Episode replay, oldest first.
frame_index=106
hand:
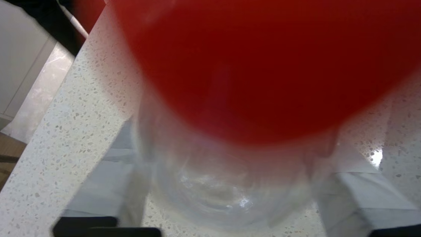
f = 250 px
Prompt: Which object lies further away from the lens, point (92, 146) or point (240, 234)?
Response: Point (92, 146)

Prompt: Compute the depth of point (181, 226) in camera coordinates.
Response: Approx. 8.5 inches

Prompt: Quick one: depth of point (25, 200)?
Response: Approx. 9.4 inches

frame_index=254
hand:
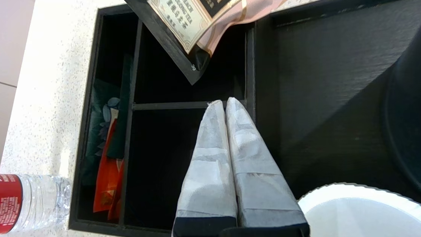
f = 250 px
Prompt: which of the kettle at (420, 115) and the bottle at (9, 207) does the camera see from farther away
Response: The bottle

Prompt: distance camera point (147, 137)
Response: Approx. 7.0 inches

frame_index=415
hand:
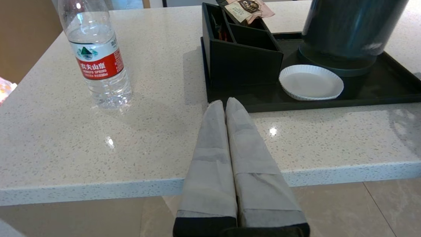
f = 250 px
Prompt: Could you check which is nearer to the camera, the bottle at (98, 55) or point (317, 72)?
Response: The bottle at (98, 55)

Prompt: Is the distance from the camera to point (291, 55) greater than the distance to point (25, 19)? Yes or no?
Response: No

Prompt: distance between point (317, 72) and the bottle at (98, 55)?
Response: Approx. 14.7 inches

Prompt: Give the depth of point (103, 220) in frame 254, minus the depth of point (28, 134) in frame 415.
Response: -8.2 inches

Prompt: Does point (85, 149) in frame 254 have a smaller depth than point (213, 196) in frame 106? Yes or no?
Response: Yes

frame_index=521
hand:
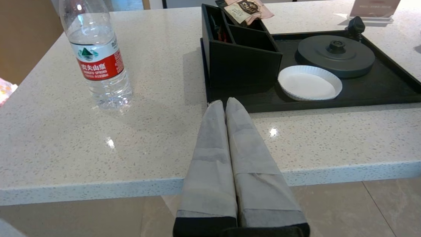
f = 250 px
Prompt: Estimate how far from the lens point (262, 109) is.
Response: Approx. 15.3 inches

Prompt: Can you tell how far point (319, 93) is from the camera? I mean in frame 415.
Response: Approx. 16.5 inches

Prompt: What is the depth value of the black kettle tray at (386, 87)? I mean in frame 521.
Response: Approx. 17.2 inches

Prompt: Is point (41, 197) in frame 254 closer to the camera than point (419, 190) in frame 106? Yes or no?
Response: No

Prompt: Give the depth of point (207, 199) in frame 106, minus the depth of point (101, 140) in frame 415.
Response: -5.4 inches

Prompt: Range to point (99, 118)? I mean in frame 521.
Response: Approx. 15.5 inches

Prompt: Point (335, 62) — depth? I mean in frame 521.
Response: Approx. 18.4 inches

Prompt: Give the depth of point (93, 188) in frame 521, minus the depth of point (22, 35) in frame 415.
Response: -68.4 inches

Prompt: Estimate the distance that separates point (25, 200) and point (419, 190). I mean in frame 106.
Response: Approx. 14.2 inches

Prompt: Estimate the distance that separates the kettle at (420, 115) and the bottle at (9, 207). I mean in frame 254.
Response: Approx. 14.1 inches

